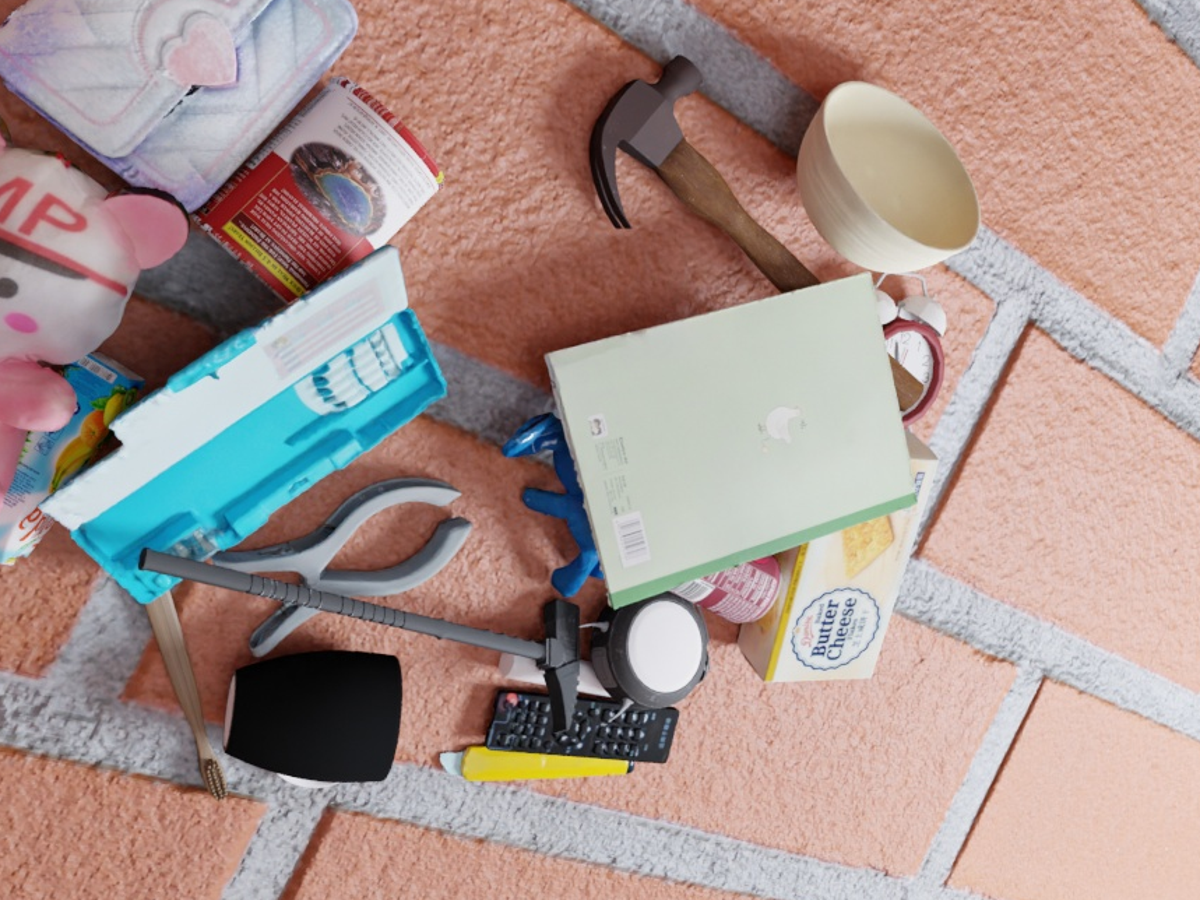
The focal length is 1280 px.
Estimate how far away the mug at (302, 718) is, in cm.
84.2
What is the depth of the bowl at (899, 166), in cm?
94.9
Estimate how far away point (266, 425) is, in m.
0.710
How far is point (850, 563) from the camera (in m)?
0.994
